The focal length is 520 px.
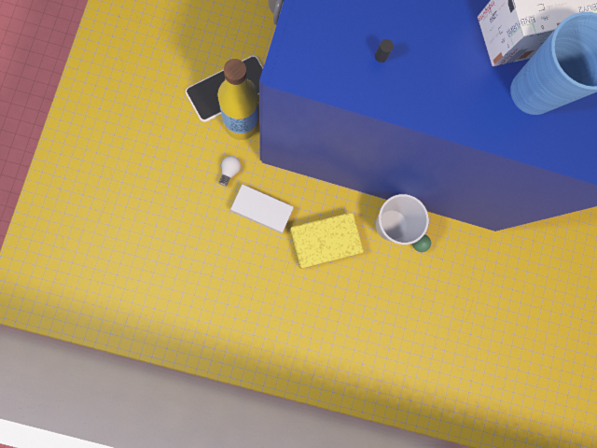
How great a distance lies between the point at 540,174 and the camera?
597mm

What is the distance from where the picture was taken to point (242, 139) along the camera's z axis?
917mm

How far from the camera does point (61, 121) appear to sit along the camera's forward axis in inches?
35.45

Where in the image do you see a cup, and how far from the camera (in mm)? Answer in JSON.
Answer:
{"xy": [547, 75], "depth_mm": 504}

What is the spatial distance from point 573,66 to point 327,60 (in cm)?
26.3

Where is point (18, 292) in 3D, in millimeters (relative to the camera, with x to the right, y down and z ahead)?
(-464, 113, 860)

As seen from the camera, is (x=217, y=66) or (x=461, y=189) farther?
(x=217, y=66)

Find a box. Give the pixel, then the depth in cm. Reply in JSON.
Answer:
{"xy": [261, 209], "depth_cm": 88.0}

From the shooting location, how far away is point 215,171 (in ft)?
2.984

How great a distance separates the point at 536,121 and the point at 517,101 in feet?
0.110

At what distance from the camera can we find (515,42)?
0.536m

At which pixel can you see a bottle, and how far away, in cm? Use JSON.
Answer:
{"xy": [238, 102], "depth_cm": 75.9}

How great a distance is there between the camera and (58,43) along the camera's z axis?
5.908 feet

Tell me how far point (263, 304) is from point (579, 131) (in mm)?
540

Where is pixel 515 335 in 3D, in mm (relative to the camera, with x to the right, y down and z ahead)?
(381, 196, 912)

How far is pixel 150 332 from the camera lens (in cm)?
86.8

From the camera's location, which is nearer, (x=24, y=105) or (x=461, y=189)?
(x=461, y=189)

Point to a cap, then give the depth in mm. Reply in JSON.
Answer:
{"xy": [383, 50], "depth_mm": 555}

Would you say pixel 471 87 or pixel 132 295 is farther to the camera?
pixel 132 295

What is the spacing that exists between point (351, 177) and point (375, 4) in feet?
1.020

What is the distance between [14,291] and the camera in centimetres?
86.0
